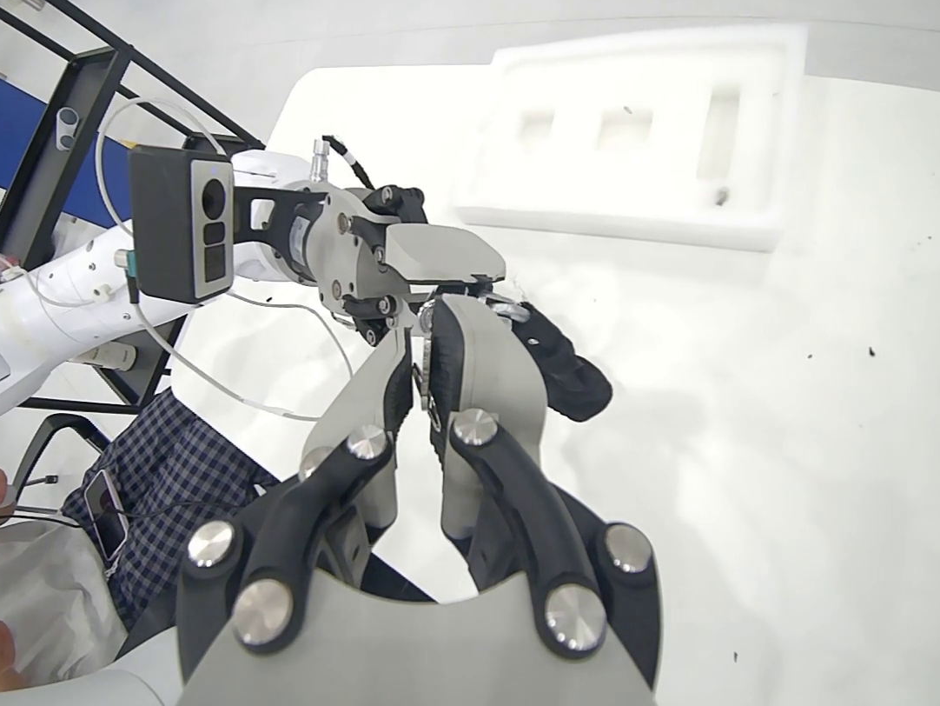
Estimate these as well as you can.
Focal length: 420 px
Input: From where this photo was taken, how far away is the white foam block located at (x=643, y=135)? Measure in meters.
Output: 0.399 m
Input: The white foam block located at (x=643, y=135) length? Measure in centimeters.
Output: 29.6 cm
